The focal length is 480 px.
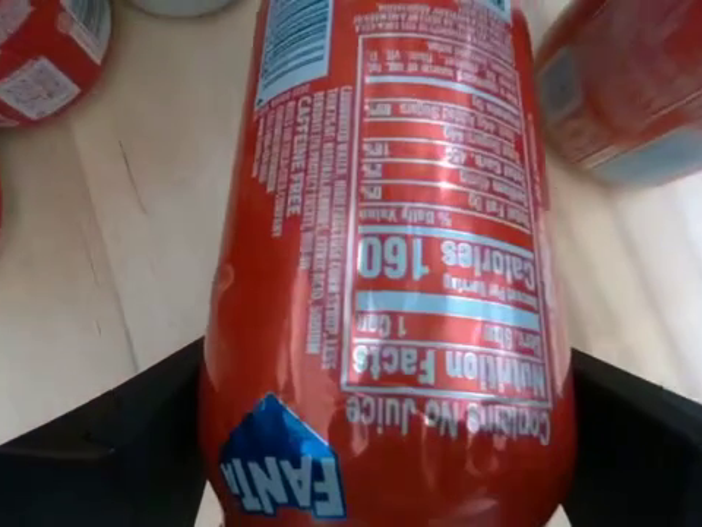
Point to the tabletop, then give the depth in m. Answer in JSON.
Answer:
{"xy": [145, 293], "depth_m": 0.147}

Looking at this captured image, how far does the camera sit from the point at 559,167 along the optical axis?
6.36 inches

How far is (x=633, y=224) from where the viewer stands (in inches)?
6.43

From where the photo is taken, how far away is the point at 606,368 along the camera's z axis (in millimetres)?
84

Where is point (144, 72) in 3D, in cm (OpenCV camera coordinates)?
(-6.8, -6.3, 15.2)

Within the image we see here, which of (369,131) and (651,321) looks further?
(651,321)

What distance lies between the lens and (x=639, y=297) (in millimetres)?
161

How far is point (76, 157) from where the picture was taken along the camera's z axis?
0.485 feet

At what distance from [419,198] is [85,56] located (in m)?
0.118

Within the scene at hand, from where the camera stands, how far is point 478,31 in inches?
3.56

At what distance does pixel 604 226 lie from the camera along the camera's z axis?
162mm

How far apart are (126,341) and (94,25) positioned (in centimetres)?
9.6

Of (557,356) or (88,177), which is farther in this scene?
(88,177)

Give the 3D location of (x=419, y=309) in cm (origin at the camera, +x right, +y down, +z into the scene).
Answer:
(1.0, 0.7, 6.8)

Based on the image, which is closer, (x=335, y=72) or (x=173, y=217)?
(x=335, y=72)

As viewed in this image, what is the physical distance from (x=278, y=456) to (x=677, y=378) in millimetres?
153

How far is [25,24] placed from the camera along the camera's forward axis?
11.0 cm

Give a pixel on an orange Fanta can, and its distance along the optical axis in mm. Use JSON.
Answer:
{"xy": [388, 251], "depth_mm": 71}

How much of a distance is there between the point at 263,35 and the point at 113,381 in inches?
4.37
